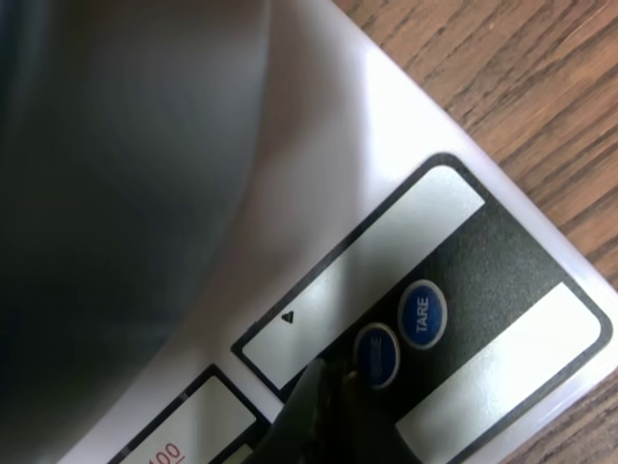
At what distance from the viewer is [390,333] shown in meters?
0.094

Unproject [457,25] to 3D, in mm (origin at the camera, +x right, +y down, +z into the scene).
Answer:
(40, -55, 109)

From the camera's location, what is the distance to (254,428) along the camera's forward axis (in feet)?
0.337

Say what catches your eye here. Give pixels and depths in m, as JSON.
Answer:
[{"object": "TARE button", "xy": [422, 316], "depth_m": 0.093}, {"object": "white kitchen scale", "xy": [365, 143], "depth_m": 0.094}, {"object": "round blue button", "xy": [374, 355], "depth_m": 0.096}]

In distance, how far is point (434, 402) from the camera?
0.308 feet

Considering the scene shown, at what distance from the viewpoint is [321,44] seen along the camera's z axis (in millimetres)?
96

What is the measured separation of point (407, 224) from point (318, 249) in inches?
0.82

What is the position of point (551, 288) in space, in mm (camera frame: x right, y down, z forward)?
(53, 12, 87)

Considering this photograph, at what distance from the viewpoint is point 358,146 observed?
94 mm

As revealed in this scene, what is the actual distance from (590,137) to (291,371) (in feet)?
0.309

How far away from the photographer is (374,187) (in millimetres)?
93

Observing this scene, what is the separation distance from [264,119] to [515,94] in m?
0.065

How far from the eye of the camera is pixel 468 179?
89 mm

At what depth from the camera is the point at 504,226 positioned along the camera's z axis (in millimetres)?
88
